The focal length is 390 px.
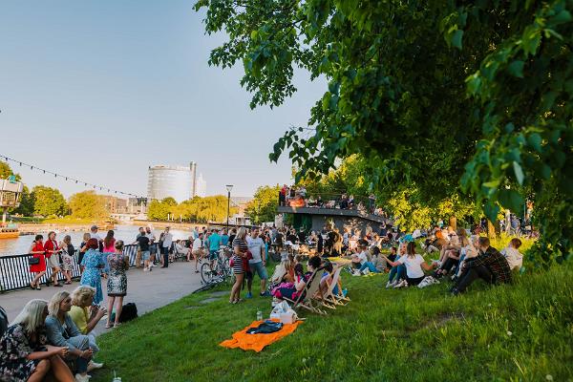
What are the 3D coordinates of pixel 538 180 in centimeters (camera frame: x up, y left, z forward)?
(6, -153, 240)

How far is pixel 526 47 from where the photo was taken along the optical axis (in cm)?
196

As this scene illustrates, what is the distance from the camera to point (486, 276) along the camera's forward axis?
7043mm

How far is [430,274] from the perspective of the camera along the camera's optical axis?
32.4 ft

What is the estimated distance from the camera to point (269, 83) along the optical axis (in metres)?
9.56

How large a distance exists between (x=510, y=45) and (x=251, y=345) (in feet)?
18.1

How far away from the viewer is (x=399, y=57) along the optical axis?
3846 mm

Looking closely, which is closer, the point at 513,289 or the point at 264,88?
the point at 513,289

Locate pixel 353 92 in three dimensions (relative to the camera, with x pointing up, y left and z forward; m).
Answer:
(0.80, -0.55, 3.19)

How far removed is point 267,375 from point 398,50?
13.3 ft

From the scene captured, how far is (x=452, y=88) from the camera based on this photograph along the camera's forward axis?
431 centimetres

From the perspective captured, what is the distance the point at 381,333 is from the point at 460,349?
1150 mm

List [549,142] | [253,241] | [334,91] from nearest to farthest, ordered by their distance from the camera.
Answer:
[549,142]
[334,91]
[253,241]

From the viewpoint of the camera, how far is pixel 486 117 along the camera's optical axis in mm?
2439

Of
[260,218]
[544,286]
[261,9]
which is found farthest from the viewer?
[260,218]

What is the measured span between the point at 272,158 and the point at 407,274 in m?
6.46

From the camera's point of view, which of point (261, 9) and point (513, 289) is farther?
point (261, 9)

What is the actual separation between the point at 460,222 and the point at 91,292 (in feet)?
70.4

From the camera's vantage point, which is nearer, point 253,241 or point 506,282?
point 506,282

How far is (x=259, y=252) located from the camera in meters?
10.9

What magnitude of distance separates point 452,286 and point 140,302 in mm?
7942

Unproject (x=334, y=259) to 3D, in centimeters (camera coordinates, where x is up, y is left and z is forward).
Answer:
(-335, -236, 1931)

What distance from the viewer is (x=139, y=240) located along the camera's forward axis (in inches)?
666
